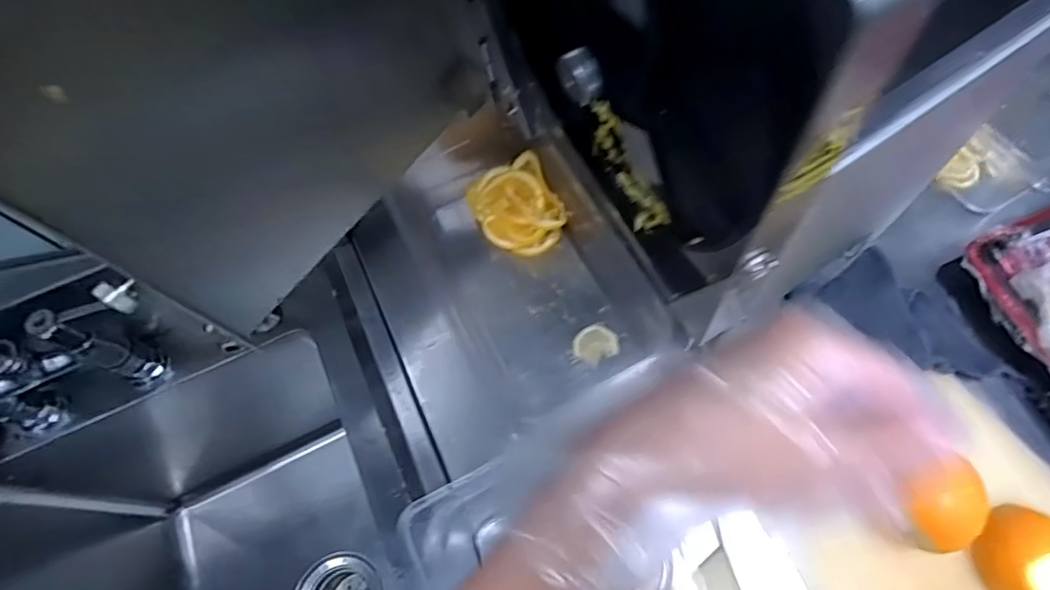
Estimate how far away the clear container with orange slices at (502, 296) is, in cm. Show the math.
Opposite edges: (457, 118), (625, 375)
Real size ≈ 29.0 cm
Size in pixels = √((625 − 457)² + (375 − 118)²) = 307 px
Focal length ≈ 550 px
Distance = focal length × real size / size in pixels = 550 × 29.0 / 307 = 52.0 cm
